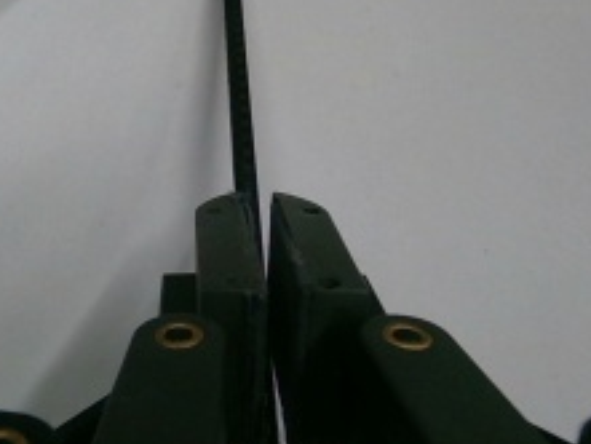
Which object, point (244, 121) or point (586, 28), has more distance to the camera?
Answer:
Point (586, 28).
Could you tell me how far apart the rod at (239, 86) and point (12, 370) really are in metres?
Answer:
Approximately 0.090 meters.
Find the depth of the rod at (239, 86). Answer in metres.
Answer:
Approximately 0.154 meters.
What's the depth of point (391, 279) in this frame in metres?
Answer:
Approximately 0.148 meters.
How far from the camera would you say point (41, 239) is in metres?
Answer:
Approximately 0.128 meters.
